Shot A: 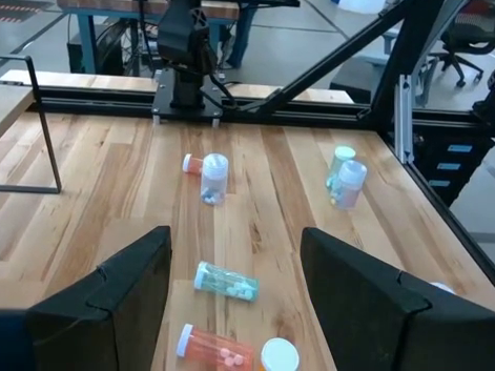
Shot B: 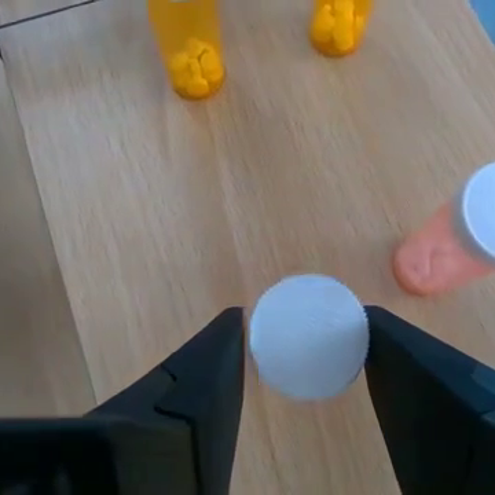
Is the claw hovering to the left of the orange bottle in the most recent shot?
No

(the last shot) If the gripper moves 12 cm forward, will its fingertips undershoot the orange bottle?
No

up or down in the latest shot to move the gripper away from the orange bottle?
Down

